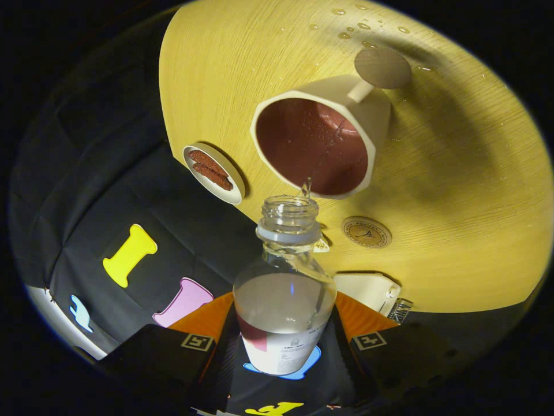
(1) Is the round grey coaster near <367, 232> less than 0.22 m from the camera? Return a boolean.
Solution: false
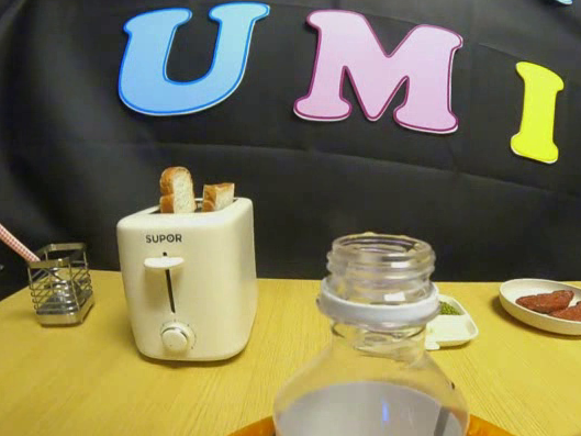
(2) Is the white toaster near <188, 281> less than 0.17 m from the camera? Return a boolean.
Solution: false
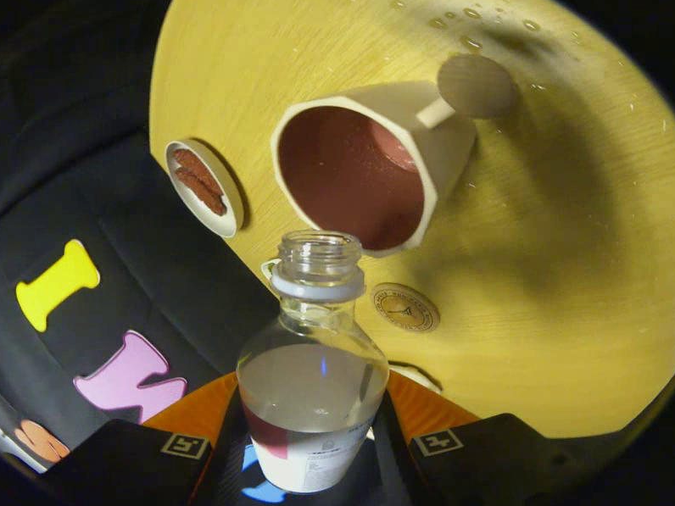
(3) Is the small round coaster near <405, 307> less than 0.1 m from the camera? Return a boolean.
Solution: false
